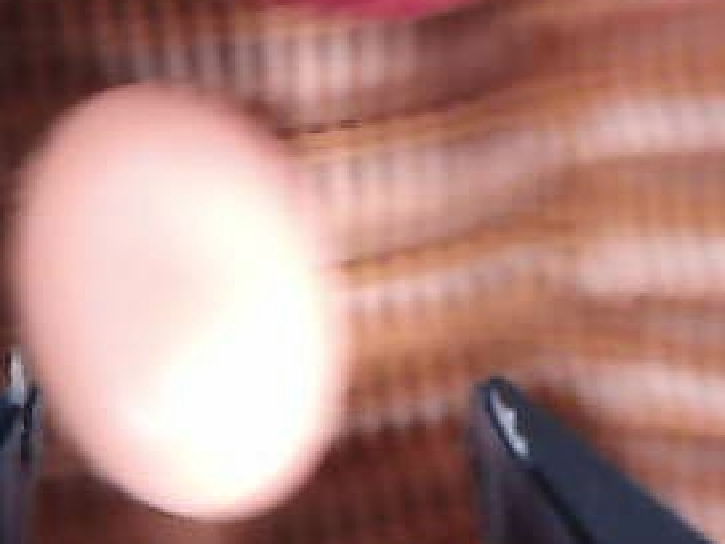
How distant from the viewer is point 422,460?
0.203 metres

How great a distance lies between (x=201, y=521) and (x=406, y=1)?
0.298ft

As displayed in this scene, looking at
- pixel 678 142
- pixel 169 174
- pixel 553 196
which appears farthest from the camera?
pixel 553 196

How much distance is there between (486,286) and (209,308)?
64 millimetres

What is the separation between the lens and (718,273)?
0.183 metres

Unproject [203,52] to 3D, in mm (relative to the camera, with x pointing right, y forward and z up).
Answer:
(-25, 188, 35)

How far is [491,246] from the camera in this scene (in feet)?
0.663

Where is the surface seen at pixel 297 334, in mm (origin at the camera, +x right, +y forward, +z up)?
(-8, 157, -8)

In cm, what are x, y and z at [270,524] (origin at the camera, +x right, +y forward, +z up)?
(-1.5, 19.8, -4.0)

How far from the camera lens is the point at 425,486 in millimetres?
203

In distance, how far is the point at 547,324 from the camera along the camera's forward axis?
206 millimetres

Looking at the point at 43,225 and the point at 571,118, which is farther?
the point at 571,118

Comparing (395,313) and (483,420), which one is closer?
(483,420)

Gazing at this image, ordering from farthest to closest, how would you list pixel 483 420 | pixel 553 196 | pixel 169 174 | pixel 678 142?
pixel 553 196 > pixel 678 142 > pixel 169 174 > pixel 483 420

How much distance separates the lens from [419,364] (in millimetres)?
202

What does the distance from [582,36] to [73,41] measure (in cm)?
8.1

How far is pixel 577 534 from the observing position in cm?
9.8

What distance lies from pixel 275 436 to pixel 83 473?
0.157ft

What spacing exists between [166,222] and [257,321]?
0.056ft

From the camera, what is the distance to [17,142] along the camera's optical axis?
0.603ft

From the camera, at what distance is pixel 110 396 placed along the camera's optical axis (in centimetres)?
15.4

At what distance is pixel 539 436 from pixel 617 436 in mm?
93
